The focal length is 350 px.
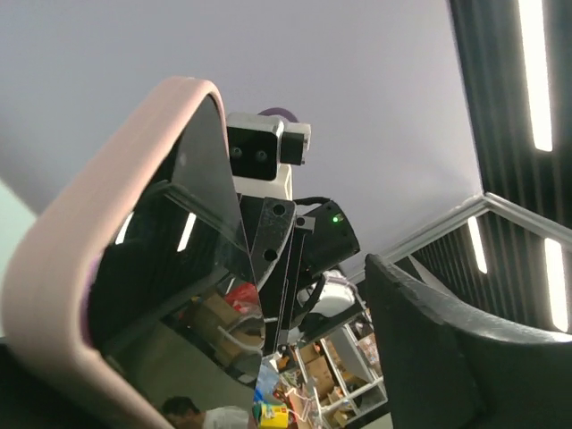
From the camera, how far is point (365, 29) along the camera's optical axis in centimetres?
71.3

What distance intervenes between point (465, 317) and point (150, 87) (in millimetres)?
706

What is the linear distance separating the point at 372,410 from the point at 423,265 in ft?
7.601

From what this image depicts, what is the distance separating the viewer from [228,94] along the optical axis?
69.6 cm

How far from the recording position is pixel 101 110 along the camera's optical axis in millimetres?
651

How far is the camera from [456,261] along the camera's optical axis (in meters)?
4.293

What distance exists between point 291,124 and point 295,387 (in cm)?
395.5

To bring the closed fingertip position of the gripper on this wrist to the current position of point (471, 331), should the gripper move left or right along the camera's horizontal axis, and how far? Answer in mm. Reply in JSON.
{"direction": "right", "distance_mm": 36}

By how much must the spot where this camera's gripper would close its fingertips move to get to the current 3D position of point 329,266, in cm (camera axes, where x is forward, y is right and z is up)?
(17.4, 3.9, -2.8)

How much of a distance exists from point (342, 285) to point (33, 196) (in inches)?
23.84

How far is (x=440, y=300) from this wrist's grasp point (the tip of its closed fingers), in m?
0.072

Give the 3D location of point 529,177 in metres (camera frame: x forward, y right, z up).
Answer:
(2.434, 1.692, 0.280)

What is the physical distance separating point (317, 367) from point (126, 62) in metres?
4.236

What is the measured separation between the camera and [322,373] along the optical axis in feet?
13.637

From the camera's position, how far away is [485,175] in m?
2.889

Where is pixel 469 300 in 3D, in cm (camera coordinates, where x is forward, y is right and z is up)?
(445.9, 232.2, -107.5)

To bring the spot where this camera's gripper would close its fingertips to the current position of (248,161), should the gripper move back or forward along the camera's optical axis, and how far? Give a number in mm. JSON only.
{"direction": "forward", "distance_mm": 107}

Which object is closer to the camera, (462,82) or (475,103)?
(462,82)

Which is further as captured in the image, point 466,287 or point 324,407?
point 466,287

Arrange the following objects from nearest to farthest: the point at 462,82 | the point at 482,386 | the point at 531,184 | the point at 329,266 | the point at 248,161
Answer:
the point at 482,386 < the point at 248,161 < the point at 329,266 < the point at 462,82 < the point at 531,184

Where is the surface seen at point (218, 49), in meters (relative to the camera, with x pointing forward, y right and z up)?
(0.659, -0.134, 0.318)

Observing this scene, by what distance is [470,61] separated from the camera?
7.955 feet

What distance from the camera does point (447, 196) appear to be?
0.948m

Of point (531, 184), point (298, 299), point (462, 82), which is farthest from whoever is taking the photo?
point (531, 184)

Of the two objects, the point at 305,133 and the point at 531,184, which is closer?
the point at 305,133

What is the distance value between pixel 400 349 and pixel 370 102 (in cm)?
75.3

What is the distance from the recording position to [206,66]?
665 mm
